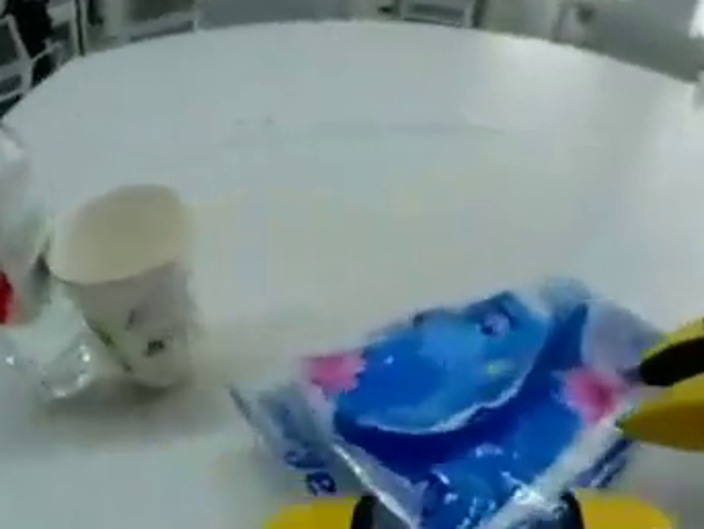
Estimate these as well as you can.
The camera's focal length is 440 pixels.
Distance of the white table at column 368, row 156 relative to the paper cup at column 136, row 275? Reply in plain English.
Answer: Around 270 millimeters.
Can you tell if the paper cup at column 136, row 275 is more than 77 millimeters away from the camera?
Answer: Yes
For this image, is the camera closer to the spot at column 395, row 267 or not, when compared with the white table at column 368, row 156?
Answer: Yes
